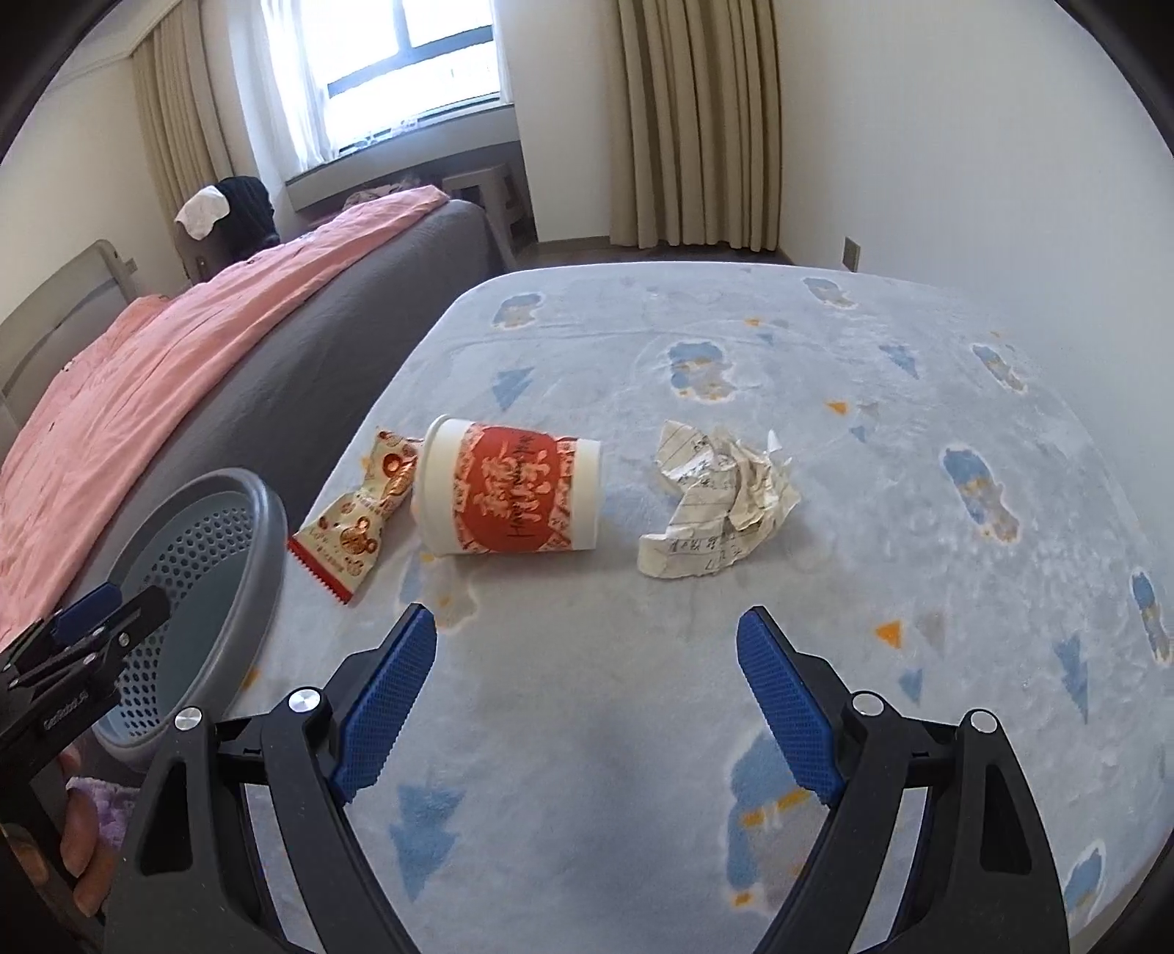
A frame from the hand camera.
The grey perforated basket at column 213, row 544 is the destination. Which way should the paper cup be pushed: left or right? left
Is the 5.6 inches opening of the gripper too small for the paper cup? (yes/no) no
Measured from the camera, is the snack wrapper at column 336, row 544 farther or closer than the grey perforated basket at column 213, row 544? closer
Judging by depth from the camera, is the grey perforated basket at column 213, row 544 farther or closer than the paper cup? farther
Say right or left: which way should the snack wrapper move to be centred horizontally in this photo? right
